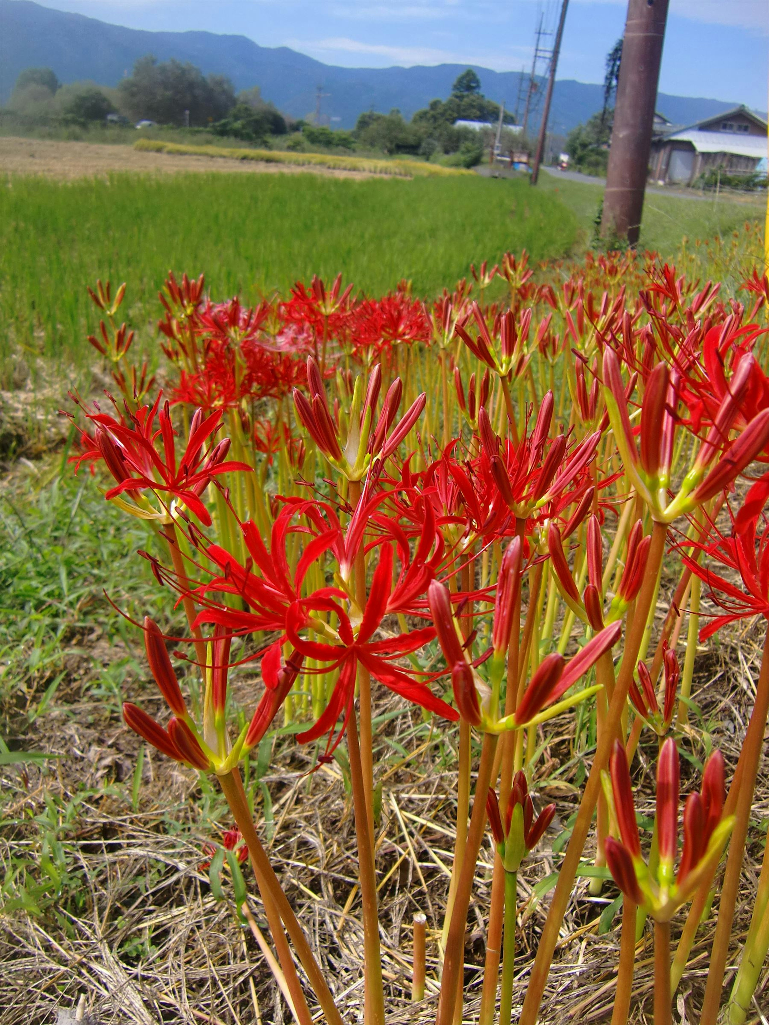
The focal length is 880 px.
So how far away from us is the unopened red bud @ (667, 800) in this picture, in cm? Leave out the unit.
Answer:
40.6
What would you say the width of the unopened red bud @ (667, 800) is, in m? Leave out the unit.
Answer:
0.009
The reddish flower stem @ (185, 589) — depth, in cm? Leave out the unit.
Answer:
41.6
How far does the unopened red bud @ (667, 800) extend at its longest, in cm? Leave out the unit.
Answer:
5.7
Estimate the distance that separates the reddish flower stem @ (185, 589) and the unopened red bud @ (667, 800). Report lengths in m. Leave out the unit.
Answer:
0.245
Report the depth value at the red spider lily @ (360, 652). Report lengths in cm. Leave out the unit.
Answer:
41.0
